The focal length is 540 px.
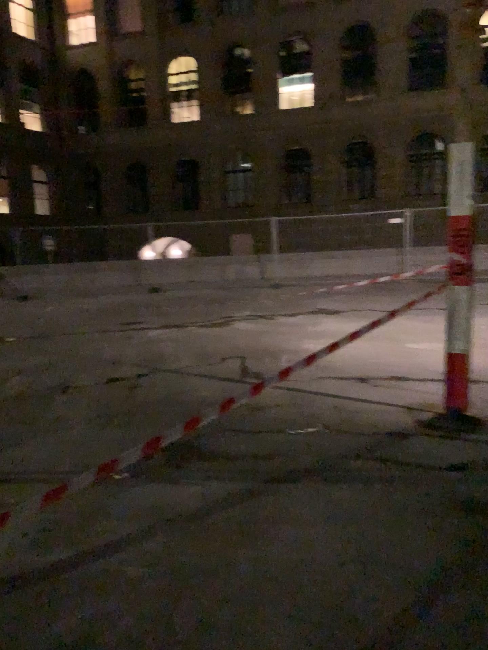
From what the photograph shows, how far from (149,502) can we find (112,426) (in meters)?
1.41

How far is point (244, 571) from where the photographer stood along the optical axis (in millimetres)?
2359

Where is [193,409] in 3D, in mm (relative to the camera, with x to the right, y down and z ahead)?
(-431, 789, 4691)

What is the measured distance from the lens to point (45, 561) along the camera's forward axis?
2543mm

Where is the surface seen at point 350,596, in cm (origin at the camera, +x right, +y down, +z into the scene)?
(43, 111, 214)

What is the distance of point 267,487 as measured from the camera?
3127 mm

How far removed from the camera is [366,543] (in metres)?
2.49

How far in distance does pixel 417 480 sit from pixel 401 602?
1.07 meters

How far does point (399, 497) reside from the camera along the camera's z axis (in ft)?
9.49

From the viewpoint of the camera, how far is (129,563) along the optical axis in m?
2.48

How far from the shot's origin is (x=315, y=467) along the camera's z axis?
3.35 m

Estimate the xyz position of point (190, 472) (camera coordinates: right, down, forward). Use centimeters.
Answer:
(-33, 98, 343)

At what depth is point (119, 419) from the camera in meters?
4.55

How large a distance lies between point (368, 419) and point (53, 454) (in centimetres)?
233

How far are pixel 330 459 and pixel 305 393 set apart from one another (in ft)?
4.79

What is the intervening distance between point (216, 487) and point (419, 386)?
8.12ft

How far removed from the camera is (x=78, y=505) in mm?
3088
